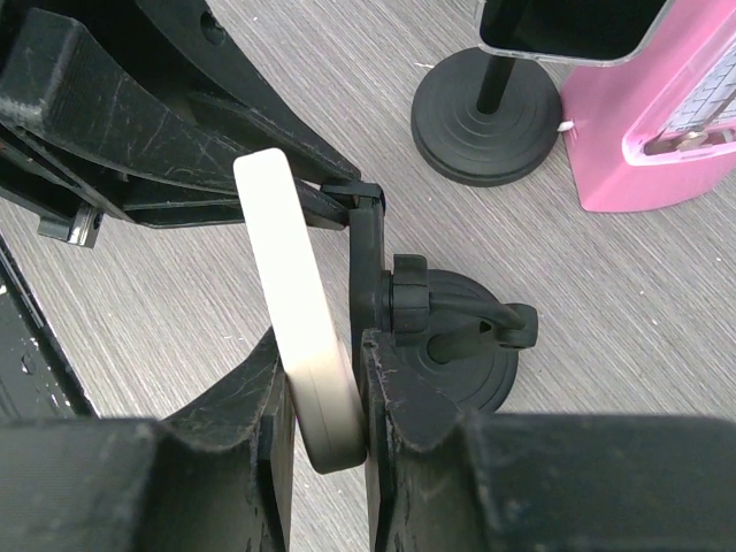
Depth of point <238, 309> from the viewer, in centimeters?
37.9 cm.
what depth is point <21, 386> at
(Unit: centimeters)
37.8 cm.
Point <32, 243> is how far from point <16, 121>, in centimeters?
38.2 cm.
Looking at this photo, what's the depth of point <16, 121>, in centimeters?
9.0 cm.
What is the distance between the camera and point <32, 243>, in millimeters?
404 mm.
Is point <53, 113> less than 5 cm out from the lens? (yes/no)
No.
